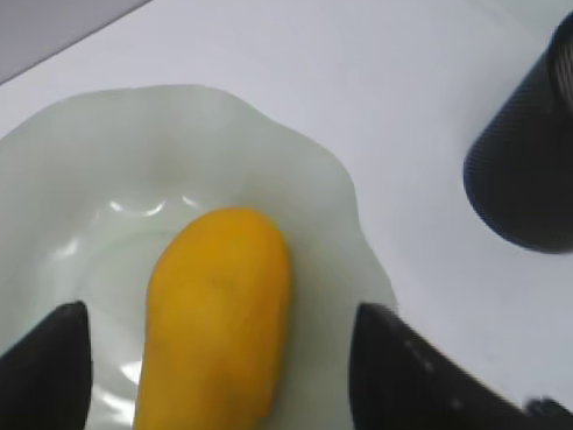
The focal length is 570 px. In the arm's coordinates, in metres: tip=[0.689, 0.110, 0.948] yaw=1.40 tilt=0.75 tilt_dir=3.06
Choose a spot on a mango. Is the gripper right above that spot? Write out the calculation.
Mango: pixel (216, 328)
Where the gripper would land: (235, 388)
Gap right in the picture ≈ -0.008 m
Gap up in the picture ≈ 0.023 m
Picture right, in the arm's axes = (cos(yaw), sin(yaw)) = (cos(1.40), sin(1.40)) = (0.170, 0.985)
Picture up, in the arm's axes = (-sin(yaw), cos(yaw)) = (-0.985, 0.170)
Move = gap right * picture right + gap up * picture up = -0.008 * (0.170, 0.985) + 0.023 * (-0.985, 0.170) = (-0.024, -0.004) m
Target = tip + move = (0.689, 0.110) + (-0.024, -0.004) = (0.665, 0.106) m
Length of the move = sqrt((-0.024)^2 + (-0.004)^2) = 0.024 m
Lined up (within 0.02 m)? 0.024 >= 0.02, so no
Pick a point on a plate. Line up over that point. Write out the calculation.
Plate: pixel (7, 199)
Where the gripper would land: (235, 388)
Gap right in the picture ≈ -0.111 m
Gap up in the picture ≈ 0.087 m
Picture right, in the arm's axes = (cos(yaw), sin(yaw)) = (cos(1.40), sin(1.40)) = (0.170, 0.985)
Picture up, in the arm's axes = (-sin(yaw), cos(yaw)) = (-0.985, 0.170)
Move = gap right * picture right + gap up * picture up = -0.111 * (0.170, 0.985) + 0.087 * (-0.985, 0.170) = (-0.105, -0.095) m
Target = tip + move = (0.689, 0.110) + (-0.105, -0.095) = (0.584, 0.015) m
Length of the move = sqrt((-0.105)^2 + (-0.095)^2) = 0.142 m
Already lined up (within 0.02 m)? 0.142 >= 0.02, so no
